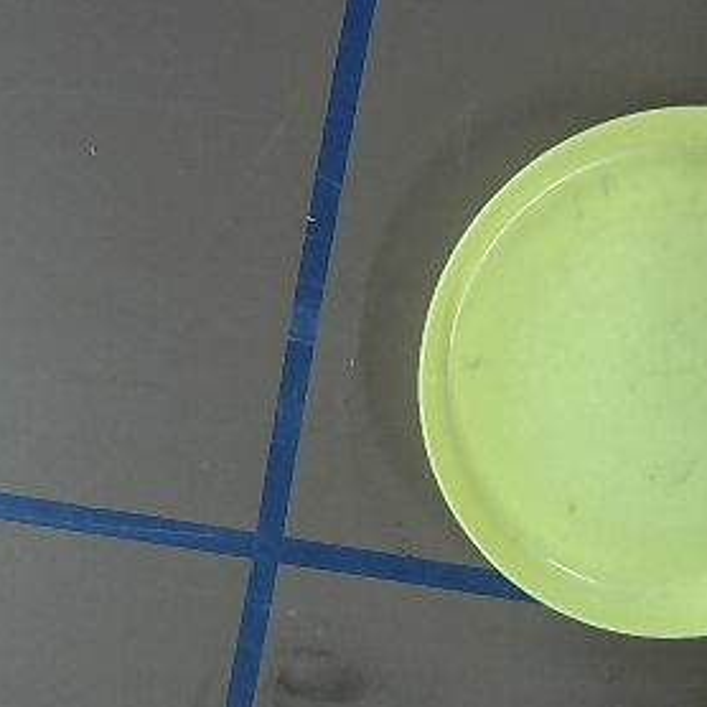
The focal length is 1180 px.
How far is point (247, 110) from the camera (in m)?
0.40
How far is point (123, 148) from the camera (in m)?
0.40
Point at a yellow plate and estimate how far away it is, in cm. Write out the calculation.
Location: (682, 372)
Endpoints: (684, 108), (684, 637)
Size in pixels = 637 - 108 = 529 px
Real size: about 18.4 cm
Distance from the camera = focal length * real size / size in pixels = 1180 * 18.4 / 529 = 41.0 cm
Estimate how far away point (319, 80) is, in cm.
40.2
